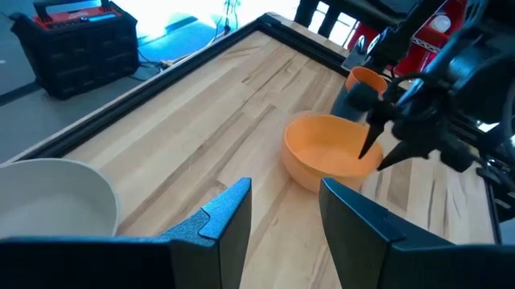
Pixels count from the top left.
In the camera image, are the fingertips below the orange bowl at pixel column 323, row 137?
yes
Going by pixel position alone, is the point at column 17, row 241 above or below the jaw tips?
below
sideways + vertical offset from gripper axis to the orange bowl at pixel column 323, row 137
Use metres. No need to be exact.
0.11 meters right, 0.10 meters down
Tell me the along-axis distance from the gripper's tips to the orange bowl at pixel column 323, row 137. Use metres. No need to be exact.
0.39 meters
